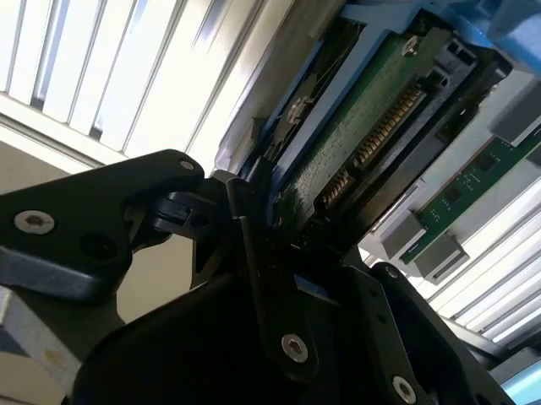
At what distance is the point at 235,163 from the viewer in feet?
0.726

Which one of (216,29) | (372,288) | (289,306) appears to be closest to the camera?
(289,306)

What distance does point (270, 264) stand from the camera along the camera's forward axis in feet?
0.285

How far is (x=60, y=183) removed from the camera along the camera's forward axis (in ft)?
0.263

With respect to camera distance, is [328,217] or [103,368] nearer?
[103,368]

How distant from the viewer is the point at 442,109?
87 mm

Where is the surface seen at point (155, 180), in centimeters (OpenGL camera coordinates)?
(-3.3, 0.6, -9.6)

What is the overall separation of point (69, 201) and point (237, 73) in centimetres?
16.1

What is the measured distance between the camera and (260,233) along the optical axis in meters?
0.098

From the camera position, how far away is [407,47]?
0.095 m

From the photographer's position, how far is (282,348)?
0.066 metres

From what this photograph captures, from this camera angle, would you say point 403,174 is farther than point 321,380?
Yes

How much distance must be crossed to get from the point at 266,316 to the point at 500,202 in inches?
9.74

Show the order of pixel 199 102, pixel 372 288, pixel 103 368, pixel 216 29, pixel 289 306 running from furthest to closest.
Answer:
1. pixel 199 102
2. pixel 216 29
3. pixel 372 288
4. pixel 289 306
5. pixel 103 368

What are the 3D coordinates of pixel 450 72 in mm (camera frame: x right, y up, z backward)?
(46, 32, -84)

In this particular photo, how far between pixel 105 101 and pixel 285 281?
204 mm

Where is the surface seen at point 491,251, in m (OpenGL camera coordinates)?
(0.187, -0.043, -0.279)

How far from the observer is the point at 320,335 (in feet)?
0.278

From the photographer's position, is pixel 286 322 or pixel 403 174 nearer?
pixel 286 322

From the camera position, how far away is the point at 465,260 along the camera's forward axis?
254 millimetres

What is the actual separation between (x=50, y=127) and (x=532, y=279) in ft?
1.356

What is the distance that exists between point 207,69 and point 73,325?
186mm

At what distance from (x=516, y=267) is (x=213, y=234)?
0.294 m
